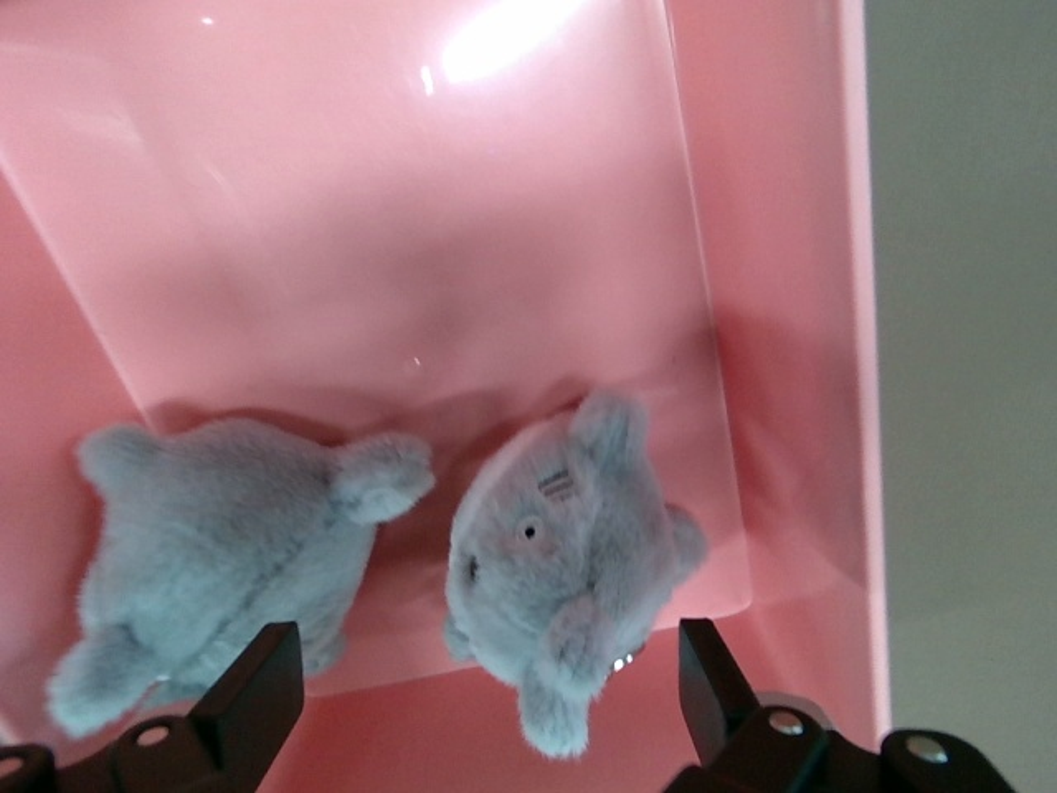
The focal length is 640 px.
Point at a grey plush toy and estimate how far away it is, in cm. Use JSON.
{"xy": [562, 552], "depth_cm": 18.9}
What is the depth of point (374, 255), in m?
0.221
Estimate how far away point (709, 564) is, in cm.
27.9
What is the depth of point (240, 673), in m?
0.124
